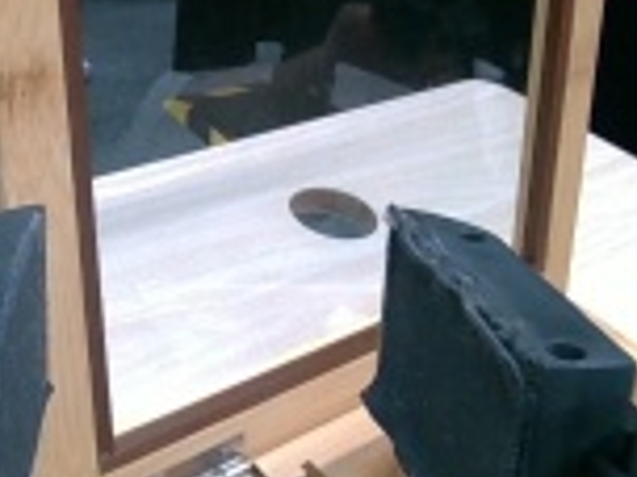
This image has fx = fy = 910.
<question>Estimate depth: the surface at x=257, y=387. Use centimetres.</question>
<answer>around 27 cm</answer>
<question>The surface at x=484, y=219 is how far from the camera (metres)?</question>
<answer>around 0.33 m</answer>
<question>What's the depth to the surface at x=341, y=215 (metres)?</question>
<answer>around 0.28 m</answer>
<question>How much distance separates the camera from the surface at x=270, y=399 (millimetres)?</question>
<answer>around 268 mm</answer>
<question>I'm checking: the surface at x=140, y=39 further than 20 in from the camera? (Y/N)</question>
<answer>N</answer>
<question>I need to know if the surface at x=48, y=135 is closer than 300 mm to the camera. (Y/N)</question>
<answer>Y</answer>
